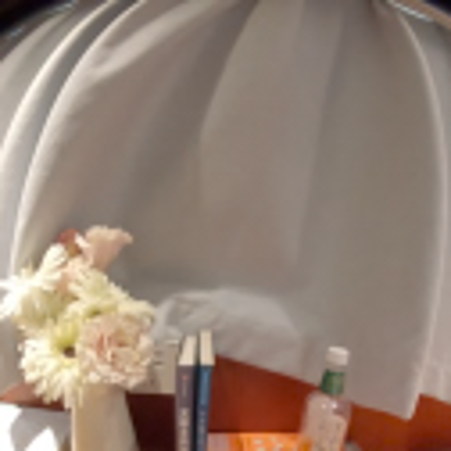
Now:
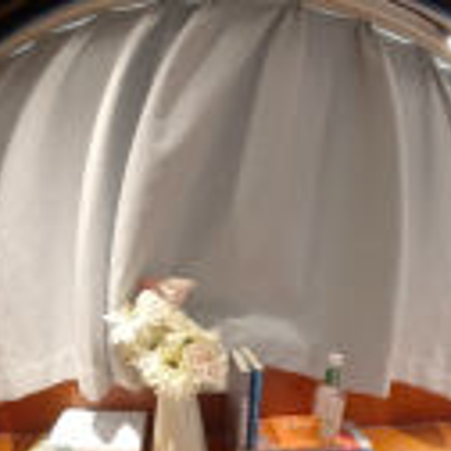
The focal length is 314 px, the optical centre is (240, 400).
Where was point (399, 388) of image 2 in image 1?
[426, 404]
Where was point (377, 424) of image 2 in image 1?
[390, 449]
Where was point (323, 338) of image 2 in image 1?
[324, 327]
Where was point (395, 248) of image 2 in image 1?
[430, 201]
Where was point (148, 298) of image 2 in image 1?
[52, 254]
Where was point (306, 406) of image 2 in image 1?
[292, 422]
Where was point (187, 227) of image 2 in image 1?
[137, 168]
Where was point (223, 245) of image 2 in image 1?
[183, 189]
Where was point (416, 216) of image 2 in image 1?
out of view
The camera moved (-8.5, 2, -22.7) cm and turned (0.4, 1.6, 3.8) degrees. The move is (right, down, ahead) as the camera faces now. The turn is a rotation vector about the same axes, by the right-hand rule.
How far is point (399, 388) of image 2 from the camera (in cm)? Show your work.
Match in image 1: (426, 404)
Lens distortion: too large to triangulate
Depth by eye ≈ 84.7 cm
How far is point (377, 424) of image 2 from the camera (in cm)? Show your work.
Match in image 1: (390, 449)
Lens distortion: too large to triangulate
Depth by eye ≈ 88.1 cm
